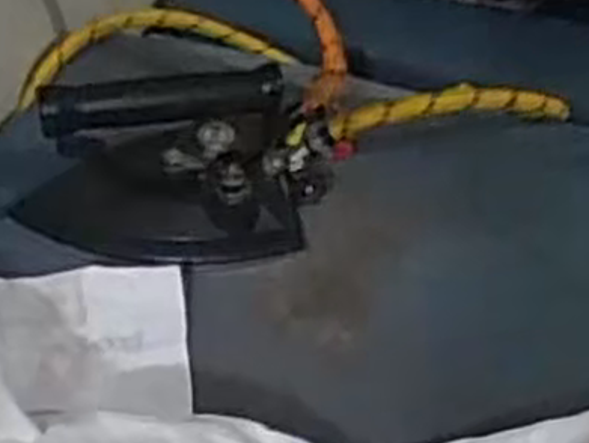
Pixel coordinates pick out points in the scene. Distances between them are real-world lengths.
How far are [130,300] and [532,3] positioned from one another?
0.52 meters

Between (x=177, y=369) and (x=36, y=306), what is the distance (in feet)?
0.33

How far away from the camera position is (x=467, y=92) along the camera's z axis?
815mm

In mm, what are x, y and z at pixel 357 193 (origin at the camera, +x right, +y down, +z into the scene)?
(46, -20, 838)

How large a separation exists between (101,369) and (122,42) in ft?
1.15

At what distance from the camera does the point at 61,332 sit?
29.14 inches

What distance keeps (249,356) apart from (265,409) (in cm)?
3.7

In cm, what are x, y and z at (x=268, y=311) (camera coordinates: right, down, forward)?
(-1.6, 5.8, 76.4)

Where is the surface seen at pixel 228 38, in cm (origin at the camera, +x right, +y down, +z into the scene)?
(-5.7, -15.8, 102.2)

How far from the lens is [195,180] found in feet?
2.62

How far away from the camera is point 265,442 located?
621 millimetres

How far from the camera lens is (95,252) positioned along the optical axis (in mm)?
792

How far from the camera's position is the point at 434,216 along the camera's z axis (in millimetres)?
816

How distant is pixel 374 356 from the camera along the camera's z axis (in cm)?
74.2

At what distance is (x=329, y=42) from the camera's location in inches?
33.78

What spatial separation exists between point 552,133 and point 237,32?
0.30 metres

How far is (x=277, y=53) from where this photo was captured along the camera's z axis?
1.04 metres
